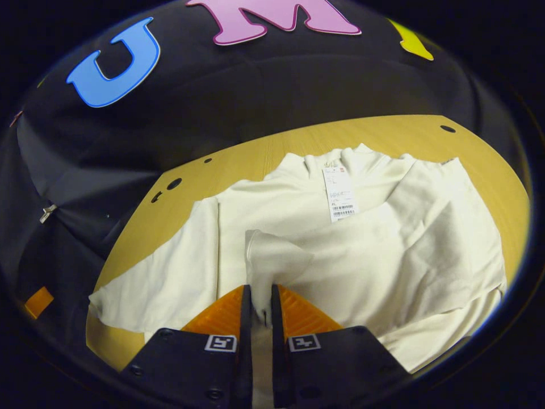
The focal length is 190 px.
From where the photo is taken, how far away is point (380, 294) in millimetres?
131

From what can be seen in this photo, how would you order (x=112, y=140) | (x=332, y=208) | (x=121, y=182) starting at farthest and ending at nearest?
(x=121, y=182)
(x=112, y=140)
(x=332, y=208)

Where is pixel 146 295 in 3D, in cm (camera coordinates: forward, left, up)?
(19.6, 19.1, -15.9)

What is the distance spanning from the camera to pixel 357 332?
0.061 metres

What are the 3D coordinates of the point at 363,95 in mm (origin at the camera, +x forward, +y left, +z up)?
(387, -274, 359)

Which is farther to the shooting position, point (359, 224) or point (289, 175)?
point (289, 175)

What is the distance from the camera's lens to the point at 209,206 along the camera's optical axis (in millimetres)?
286

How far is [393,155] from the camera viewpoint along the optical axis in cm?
29.4

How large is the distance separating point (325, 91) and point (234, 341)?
0.550 metres

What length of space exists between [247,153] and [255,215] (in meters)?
0.266

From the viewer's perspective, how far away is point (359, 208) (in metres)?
0.222

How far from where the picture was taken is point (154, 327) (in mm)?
141

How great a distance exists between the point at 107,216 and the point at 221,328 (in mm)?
734

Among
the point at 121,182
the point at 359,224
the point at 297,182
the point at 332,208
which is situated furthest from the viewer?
the point at 121,182

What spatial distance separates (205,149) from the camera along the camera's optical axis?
0.517m

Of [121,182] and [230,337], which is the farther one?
[121,182]

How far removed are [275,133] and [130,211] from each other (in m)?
0.630

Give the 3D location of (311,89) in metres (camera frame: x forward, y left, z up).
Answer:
(0.378, -0.110, 0.339)

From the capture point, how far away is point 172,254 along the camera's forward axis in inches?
9.57

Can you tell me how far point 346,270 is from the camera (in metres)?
0.162

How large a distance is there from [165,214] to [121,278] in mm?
196

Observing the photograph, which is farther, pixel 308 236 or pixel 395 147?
pixel 395 147

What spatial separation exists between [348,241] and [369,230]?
3.0 cm
